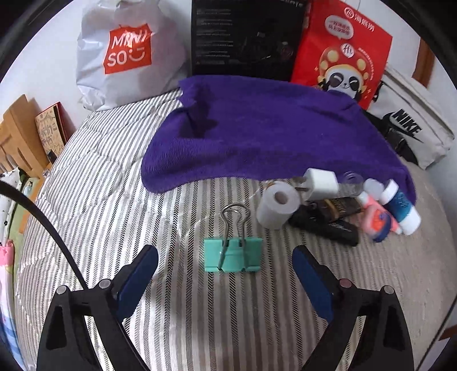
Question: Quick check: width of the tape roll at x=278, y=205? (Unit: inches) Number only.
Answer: 1.1

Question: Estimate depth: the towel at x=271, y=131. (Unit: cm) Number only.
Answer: 21.5

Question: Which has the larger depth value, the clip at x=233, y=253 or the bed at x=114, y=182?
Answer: bed

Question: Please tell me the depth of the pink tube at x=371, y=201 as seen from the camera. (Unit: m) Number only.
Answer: 0.152

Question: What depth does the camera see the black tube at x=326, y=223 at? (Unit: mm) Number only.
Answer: 133

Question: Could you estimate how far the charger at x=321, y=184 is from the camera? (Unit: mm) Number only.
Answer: 144

